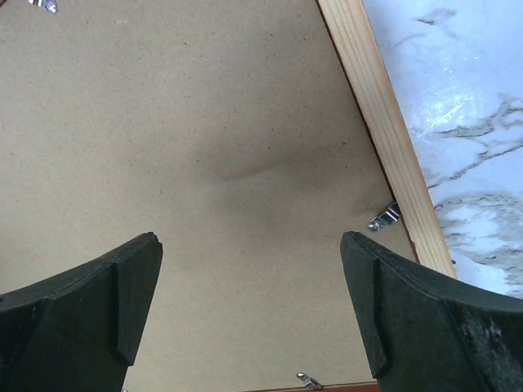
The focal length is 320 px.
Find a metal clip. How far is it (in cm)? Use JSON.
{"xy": [391, 216], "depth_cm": 16.0}
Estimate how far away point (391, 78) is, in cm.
14.3
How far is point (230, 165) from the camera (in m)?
0.181
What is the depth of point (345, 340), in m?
0.214
